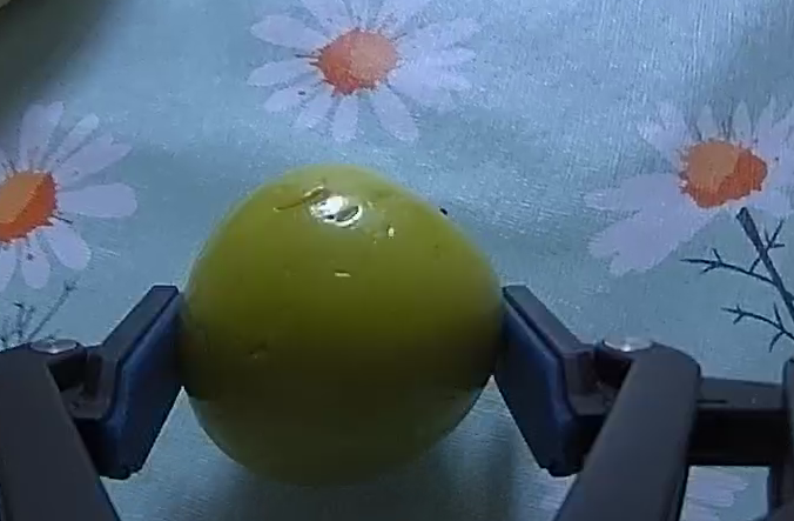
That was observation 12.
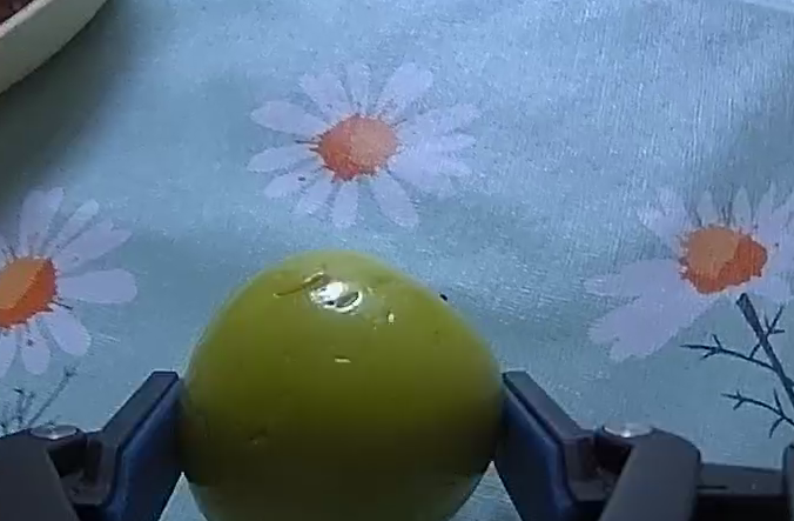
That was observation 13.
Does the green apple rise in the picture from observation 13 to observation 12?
yes
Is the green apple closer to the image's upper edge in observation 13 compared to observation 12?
no
